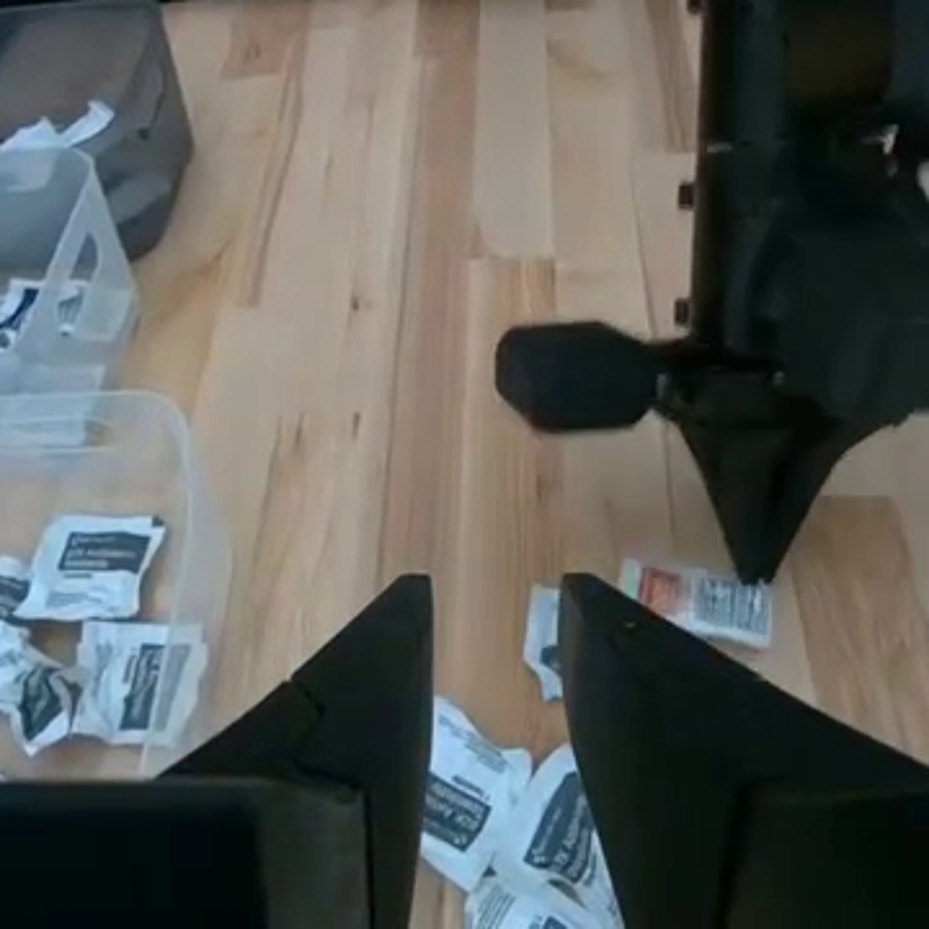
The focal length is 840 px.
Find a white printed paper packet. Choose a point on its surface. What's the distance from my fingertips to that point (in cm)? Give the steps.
Where the fingertips would meet: pixel (500, 619), depth ≈ 11.0 cm
White printed paper packet: pixel (94, 556), depth ≈ 35.7 cm
Ahead = object depth - fingertip depth = 35.7 - 11.0 = 24.7 cm
Right of the fingertips ≈ -15.1 cm
Down from the fingertips ≈ 1.7 cm
Straight-line distance = sqrt(ahead^2 + right^2 + down^2) = sqrt(24.7^2 + (-15.1)^2 + 1.7^2) = 29.0 cm
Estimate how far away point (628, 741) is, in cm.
8.0
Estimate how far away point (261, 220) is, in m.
0.48
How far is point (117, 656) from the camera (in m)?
0.33
